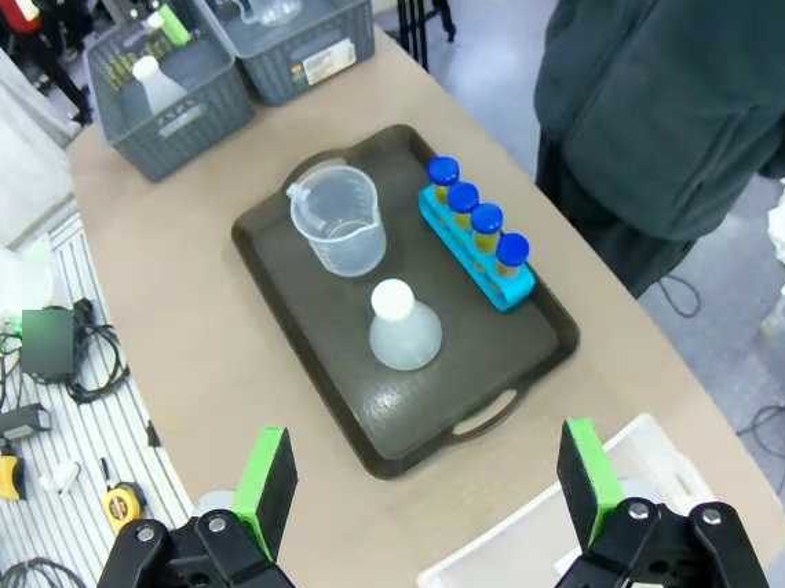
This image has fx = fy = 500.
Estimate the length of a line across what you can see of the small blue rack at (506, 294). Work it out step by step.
Physical size ≈ 17.9 cm
Opposite edges: (419, 194), (523, 298)
Apparent size = √((523 - 419)² + (298 - 194)²) = 147 px
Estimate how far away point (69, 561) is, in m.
0.62
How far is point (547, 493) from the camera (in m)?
0.50
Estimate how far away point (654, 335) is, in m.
0.57
